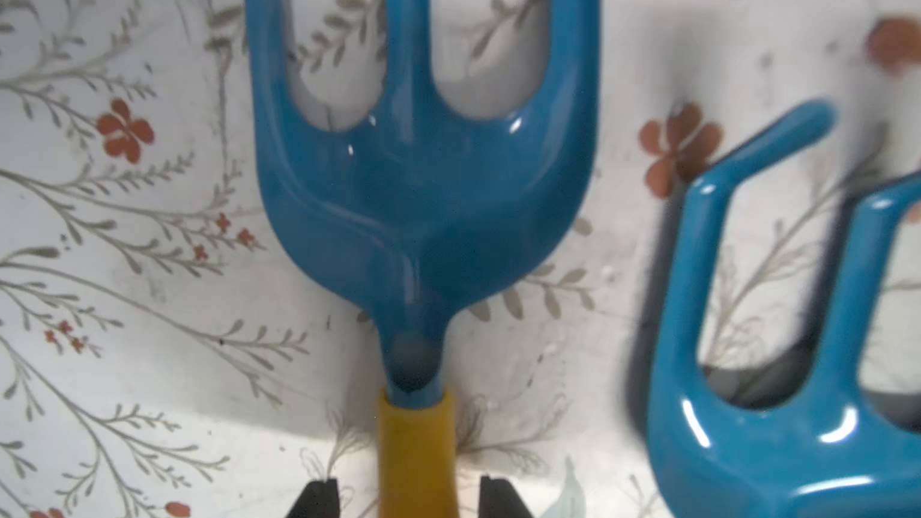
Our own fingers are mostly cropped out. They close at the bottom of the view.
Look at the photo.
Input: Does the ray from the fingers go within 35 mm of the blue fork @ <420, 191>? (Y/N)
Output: N
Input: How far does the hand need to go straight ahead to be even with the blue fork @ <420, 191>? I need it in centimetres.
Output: The blue fork @ <420, 191>: 2.6 cm.
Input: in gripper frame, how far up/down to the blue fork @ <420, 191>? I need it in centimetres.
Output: It's 6.2 cm up.
